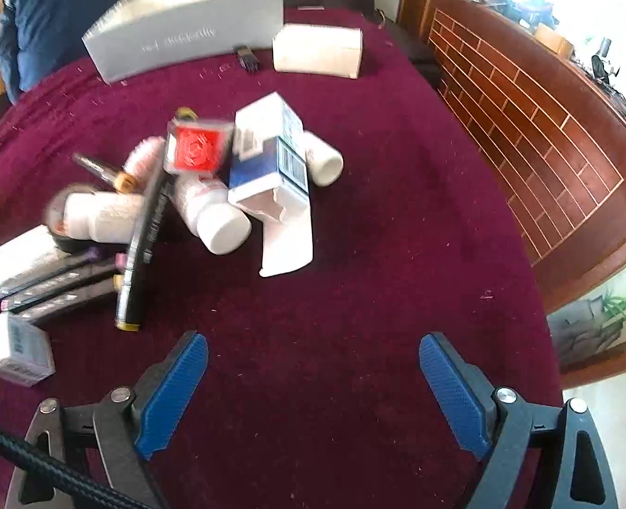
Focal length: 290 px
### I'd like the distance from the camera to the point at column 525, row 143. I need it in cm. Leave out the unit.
51.8

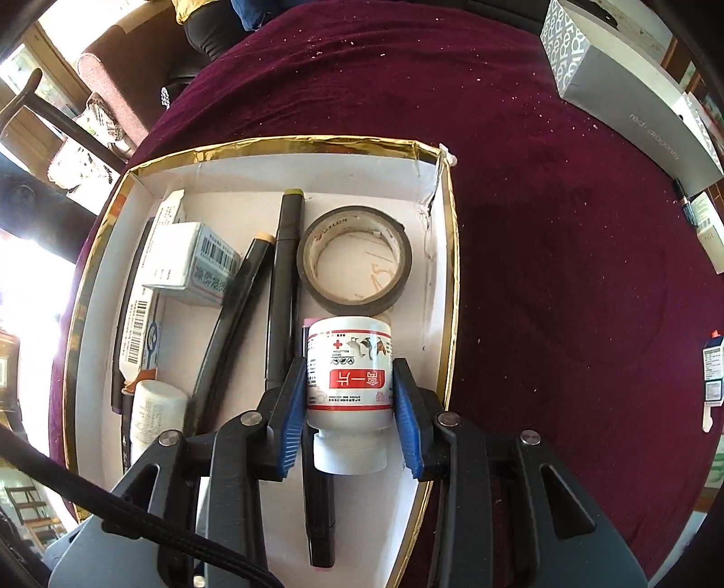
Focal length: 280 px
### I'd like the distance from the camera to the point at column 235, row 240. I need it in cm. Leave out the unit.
16.6

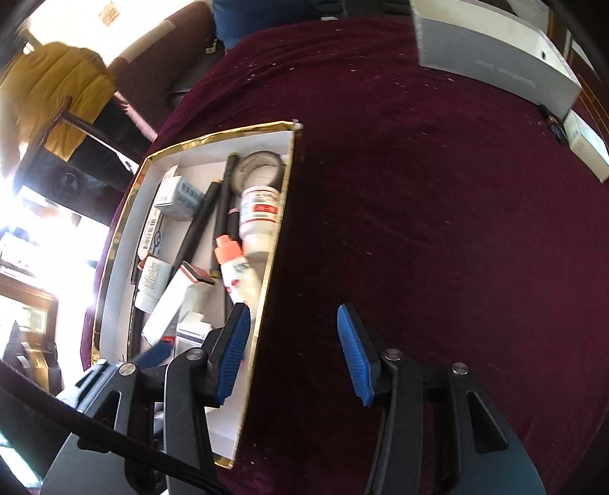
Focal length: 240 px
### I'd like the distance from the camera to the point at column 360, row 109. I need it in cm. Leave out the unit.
26.7

